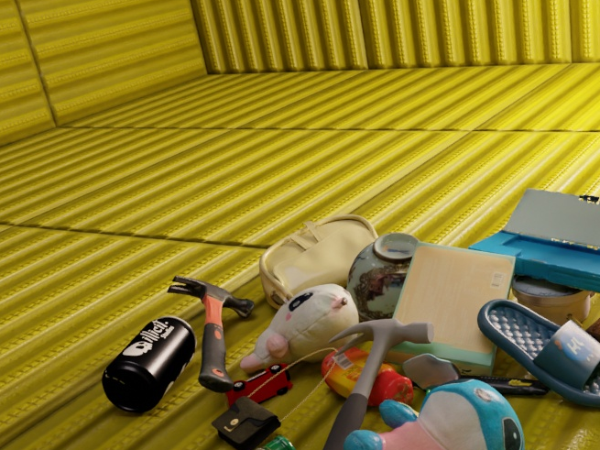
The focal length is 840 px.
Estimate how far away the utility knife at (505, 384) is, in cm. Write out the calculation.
Opposite edges: (460, 378), (544, 385)
Physical size across the view ≈ 10.5 cm
Size in pixels = √((544 − 460)² + (385 − 378)²) = 84 px
Distance = focal length × physical size ÷ size in pixels = 840 × 10.5 ÷ 84 = 105.0 cm
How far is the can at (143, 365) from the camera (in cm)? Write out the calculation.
Opposite edges: (188, 323), (113, 404)
Physical size across the view ≈ 15.2 cm
Size in pixels = √((188 − 113)² + (404 − 323)²) = 110 px
Distance = focal length × physical size ÷ size in pixels = 840 × 15.2 ÷ 110 = 116.1 cm
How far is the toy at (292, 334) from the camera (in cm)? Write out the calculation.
Opposite edges: (239, 367), (351, 295)
Physical size across the view ≈ 18.3 cm
Size in pixels = √((351 − 239)² + (367 − 295)²) = 133 px
Distance = focal length × physical size ÷ size in pixels = 840 × 18.3 ÷ 133 = 115.6 cm
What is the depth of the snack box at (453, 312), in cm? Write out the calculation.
Opposite edges: (481, 251), (461, 371)
Physical size across the view ≈ 16.3 cm
Size in pixels = √((481 − 461)² + (371 − 251)²) = 122 px
Distance = focal length × physical size ÷ size in pixels = 840 × 16.3 ÷ 122 = 112.2 cm
